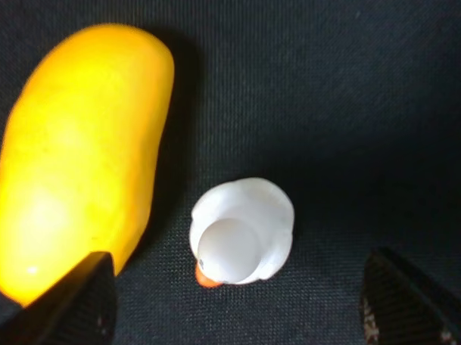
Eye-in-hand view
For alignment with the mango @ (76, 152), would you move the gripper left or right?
left
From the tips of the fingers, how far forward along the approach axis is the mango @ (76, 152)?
about 0.055 m
